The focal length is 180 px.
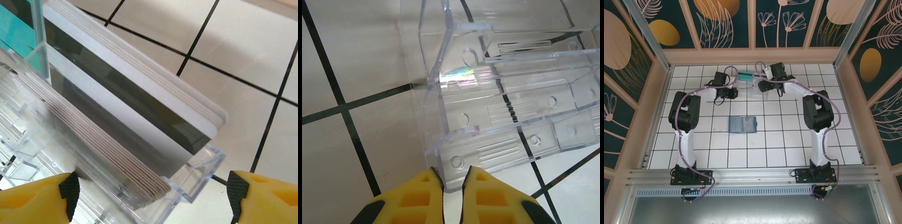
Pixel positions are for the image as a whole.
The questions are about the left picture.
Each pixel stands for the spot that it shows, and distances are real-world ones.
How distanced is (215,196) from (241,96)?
9.8cm

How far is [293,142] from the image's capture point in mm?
171

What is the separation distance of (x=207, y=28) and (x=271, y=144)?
13.9 centimetres

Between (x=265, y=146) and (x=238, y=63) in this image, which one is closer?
(x=265, y=146)

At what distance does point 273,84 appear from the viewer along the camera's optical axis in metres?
0.186

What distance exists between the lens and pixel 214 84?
187 mm

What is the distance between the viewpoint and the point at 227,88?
18.6 cm

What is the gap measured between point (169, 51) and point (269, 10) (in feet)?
0.422

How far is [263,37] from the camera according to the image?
7.93 inches

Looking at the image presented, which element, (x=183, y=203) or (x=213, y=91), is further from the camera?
(x=213, y=91)

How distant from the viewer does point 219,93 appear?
185 millimetres

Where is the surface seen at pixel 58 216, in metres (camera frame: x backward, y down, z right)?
(-0.075, 0.042, -0.037)

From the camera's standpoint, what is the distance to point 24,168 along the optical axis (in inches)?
6.58

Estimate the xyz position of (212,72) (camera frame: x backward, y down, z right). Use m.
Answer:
(-0.191, -0.044, 0.066)

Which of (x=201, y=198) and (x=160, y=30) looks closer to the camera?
(x=201, y=198)

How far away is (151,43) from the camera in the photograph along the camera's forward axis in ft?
0.660

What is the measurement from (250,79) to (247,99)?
0.022 meters
